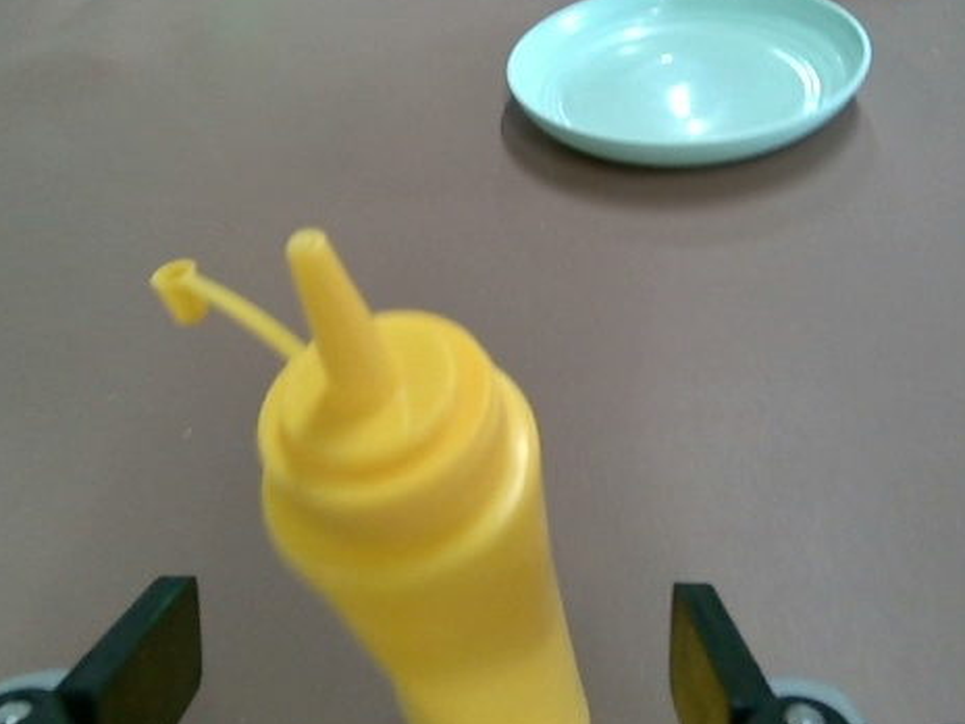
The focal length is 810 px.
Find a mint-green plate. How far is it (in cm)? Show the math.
Pixel: (683, 71)
Edges: (508, 72), (866, 72)
Size in the image = 866 - 508 = 358 px
Actual size ≈ 19.2 cm
Depth = focal length · actual size / size in the image = 810 · 19.2 / 358 = 43.4 cm
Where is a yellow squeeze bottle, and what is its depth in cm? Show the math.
Pixel: (404, 508)
Edges: (292, 566), (537, 451)
Size in the image = √((537 - 292)² + (566 - 451)²) = 271 px
Actual size ≈ 4.1 cm
Depth = focal length · actual size / size in the image = 810 · 4.1 / 271 = 12.3 cm
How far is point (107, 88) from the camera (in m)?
0.592
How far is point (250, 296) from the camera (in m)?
0.386
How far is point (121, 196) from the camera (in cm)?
47.4
